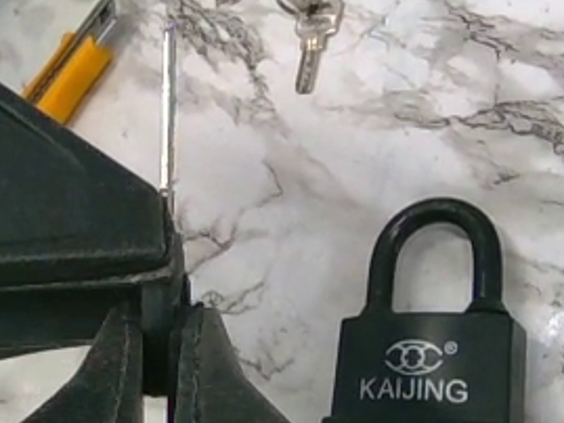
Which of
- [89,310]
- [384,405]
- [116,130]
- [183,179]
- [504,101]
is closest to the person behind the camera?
[89,310]

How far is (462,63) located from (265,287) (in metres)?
0.105

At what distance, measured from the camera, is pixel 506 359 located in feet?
0.743

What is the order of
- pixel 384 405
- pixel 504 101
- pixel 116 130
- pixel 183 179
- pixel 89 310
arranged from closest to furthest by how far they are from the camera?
pixel 89 310
pixel 384 405
pixel 504 101
pixel 183 179
pixel 116 130

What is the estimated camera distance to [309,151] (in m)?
0.311

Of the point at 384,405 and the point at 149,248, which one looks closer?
the point at 149,248

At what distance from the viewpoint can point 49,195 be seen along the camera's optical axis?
0.424 ft

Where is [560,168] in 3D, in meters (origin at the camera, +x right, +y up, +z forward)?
(0.085, 0.013, 0.260)

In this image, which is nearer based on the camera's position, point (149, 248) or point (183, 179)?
point (149, 248)

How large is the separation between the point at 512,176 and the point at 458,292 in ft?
0.133

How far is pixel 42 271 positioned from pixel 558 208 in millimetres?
178

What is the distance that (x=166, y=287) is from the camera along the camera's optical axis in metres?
0.134

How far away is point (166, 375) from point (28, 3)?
1.182 ft

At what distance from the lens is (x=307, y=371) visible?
0.919 feet

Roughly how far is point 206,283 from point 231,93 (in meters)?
0.082

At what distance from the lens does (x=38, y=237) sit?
4.96 inches

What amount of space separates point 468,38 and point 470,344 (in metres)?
0.116

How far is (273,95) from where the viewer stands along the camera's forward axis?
13.00 inches

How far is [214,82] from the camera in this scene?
1.147 feet

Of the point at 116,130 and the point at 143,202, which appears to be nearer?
the point at 143,202

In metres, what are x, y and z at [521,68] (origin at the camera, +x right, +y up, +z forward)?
(0.078, 0.047, 0.278)

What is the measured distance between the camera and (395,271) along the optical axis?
0.276 meters

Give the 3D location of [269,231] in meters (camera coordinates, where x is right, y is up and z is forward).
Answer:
(-0.005, -0.007, 0.308)
